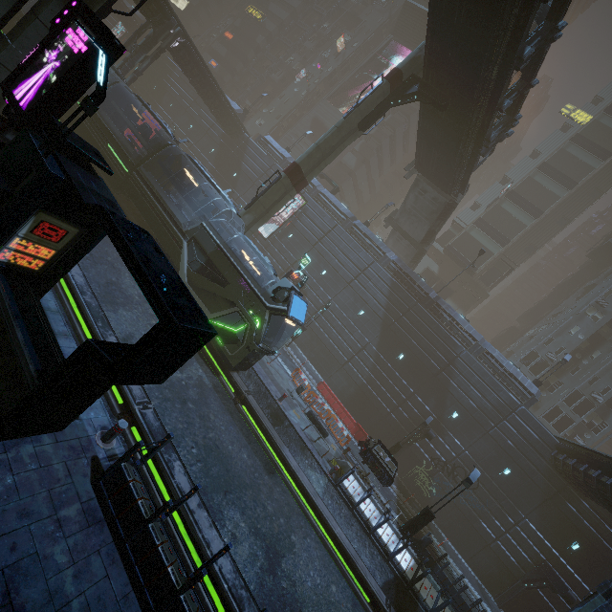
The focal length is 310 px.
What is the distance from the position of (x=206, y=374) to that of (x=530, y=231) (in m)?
51.9

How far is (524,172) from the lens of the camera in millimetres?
48250

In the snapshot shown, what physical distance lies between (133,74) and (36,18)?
2519 cm

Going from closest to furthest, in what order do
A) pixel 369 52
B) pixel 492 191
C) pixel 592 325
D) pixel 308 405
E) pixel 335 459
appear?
pixel 335 459 < pixel 308 405 < pixel 592 325 < pixel 492 191 < pixel 369 52

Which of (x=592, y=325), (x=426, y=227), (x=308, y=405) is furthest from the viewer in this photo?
(x=592, y=325)

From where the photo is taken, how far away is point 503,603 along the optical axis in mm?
22656

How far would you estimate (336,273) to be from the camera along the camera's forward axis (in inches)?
1288

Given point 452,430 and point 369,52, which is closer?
point 452,430

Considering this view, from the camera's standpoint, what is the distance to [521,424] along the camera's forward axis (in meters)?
25.3

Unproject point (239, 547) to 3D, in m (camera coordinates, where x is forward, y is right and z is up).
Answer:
(9.02, -1.96, -7.12)

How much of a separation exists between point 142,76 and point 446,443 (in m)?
65.5

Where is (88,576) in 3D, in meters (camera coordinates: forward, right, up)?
(4.82, -3.43, -4.26)

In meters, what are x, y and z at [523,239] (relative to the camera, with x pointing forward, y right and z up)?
(46.22, 32.86, 10.04)

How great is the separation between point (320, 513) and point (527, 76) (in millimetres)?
26619

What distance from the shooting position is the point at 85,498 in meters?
5.57

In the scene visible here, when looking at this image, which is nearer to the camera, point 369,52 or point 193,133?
point 193,133

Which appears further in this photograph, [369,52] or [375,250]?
[369,52]

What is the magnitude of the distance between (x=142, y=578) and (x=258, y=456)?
838 cm

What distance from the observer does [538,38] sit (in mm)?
15969

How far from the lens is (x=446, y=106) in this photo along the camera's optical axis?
1983 cm

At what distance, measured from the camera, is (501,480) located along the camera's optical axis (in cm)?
2502

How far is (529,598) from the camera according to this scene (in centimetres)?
2303

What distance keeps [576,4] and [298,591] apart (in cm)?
8984
